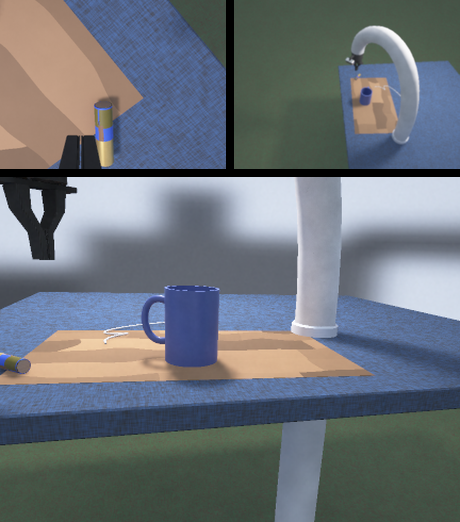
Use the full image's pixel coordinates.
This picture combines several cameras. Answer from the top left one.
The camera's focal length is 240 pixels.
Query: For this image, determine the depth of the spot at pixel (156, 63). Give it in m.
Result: 0.250 m.
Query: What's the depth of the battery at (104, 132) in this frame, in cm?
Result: 24.9 cm.
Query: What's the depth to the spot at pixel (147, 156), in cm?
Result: 28.5 cm.
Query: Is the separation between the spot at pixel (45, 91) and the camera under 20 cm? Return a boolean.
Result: False
